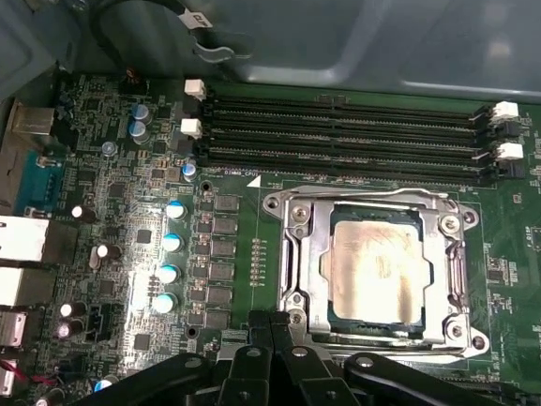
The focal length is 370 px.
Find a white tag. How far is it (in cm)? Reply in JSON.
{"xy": [193, 21], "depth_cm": 15.4}
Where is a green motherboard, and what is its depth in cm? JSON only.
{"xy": [128, 187], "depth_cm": 17.8}
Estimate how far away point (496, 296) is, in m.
0.17
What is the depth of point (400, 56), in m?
0.17
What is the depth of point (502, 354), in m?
0.16
